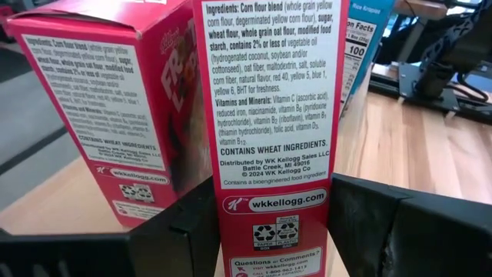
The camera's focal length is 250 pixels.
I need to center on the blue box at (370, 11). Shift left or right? right
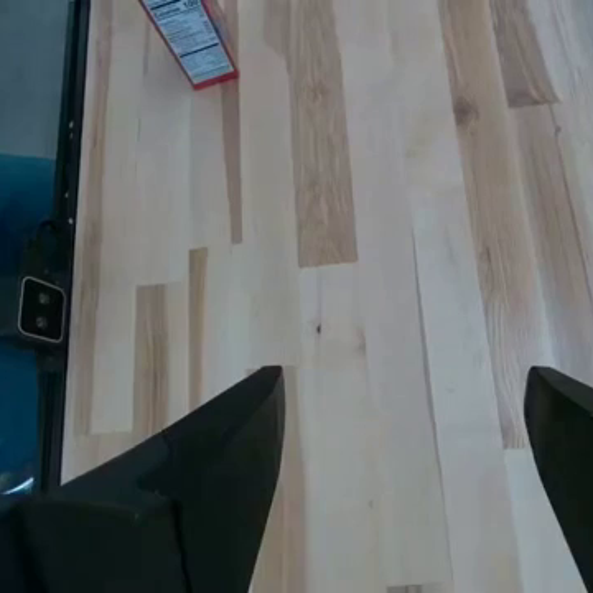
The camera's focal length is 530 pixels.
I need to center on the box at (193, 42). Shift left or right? left
